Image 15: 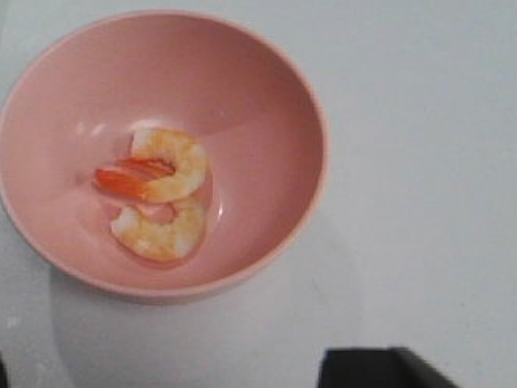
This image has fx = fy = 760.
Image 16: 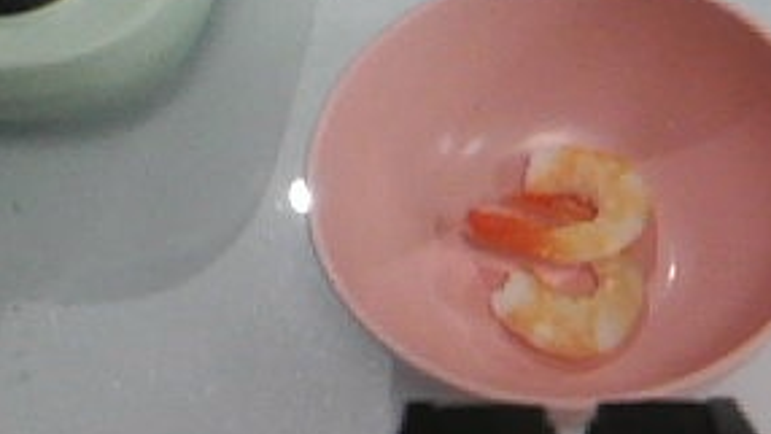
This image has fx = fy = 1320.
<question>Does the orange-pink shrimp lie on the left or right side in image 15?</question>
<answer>Left</answer>
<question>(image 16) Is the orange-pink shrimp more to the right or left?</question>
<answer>Right</answer>
